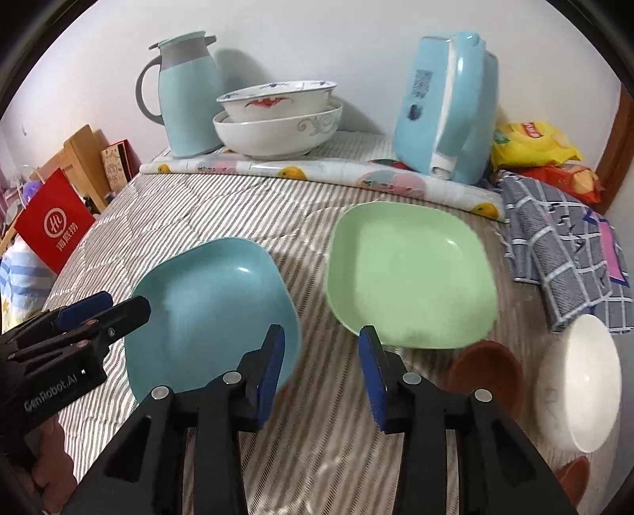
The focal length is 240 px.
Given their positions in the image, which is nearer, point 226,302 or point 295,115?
point 226,302

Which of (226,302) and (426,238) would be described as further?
(426,238)

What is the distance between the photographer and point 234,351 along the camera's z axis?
0.169 meters

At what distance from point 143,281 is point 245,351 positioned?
11.2cm

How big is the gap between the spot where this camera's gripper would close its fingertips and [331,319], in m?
0.063

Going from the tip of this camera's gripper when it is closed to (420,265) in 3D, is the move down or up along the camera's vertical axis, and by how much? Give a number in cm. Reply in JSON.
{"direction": "up", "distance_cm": 4.1}

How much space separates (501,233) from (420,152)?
0.146 meters

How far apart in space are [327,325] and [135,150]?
80.6 centimetres

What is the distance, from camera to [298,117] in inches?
9.56

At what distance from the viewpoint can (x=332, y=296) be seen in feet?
0.579

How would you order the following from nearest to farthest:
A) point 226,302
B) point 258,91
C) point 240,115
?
point 226,302 → point 240,115 → point 258,91

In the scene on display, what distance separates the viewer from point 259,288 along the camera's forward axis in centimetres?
19.7

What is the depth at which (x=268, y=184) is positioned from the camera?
0.298m

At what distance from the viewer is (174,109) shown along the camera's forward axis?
0.287 meters

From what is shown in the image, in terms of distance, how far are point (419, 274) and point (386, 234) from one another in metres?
0.055

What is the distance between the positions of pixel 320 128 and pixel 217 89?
228 millimetres

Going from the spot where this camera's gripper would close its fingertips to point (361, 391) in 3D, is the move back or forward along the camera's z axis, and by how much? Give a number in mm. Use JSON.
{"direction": "forward", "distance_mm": 28}

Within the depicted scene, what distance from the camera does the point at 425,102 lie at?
22.3 cm

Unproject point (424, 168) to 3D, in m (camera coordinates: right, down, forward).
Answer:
(0.131, -0.132, 0.276)

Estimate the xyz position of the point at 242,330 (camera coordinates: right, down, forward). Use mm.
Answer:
(-63, 47, 179)

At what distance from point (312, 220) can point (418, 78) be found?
23.0cm

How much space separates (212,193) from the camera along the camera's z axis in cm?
29.6

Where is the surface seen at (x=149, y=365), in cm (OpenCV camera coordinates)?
(-13.6, 7.4, 14.5)

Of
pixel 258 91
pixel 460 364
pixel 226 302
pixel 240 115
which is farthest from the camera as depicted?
pixel 258 91

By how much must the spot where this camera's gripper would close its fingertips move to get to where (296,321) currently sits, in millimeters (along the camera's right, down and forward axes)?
(-17, -5, 21)

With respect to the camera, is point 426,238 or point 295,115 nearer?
point 426,238

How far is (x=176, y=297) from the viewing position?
19.1 cm
